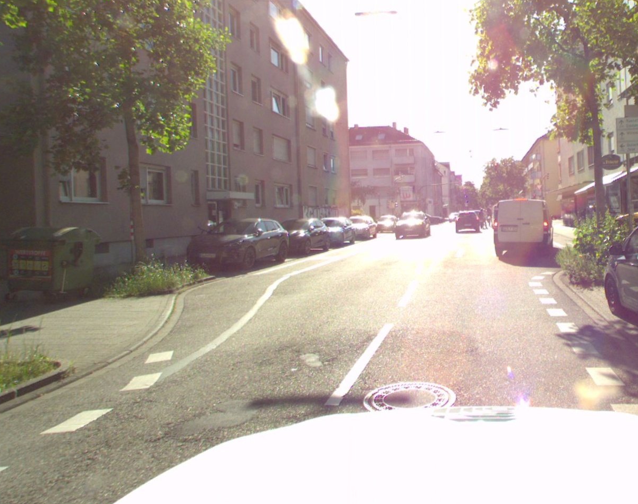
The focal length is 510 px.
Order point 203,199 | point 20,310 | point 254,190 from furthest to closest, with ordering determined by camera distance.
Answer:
point 254,190
point 203,199
point 20,310

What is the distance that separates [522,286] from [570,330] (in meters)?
3.84

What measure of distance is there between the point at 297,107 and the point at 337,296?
87.0ft

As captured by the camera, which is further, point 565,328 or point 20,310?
point 20,310

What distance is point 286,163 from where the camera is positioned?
33.4 meters

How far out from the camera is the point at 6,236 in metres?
11.9

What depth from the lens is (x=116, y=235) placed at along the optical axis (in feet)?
62.6

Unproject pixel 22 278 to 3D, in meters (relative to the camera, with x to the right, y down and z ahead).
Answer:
(-5.35, 0.44, 11.89)

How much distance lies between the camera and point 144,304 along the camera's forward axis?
11597 mm

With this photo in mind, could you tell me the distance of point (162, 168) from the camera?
846 inches

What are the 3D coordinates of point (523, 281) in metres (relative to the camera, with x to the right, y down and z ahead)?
(4.41, 0.67, 10.47)

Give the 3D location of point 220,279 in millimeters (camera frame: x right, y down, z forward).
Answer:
(-2518, 721, 15857)

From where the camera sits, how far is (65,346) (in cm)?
805

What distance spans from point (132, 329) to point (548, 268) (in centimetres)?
926

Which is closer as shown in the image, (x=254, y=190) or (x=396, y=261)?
(x=396, y=261)

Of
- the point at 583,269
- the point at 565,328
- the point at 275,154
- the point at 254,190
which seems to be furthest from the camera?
the point at 275,154

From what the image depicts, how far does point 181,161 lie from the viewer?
22.4 metres

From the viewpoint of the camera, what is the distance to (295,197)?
34.1 meters

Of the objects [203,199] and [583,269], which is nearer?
[583,269]

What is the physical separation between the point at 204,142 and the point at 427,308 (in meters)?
18.1

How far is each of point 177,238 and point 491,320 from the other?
1703 cm

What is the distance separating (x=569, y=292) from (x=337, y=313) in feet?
14.2

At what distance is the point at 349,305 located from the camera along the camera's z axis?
9.07m
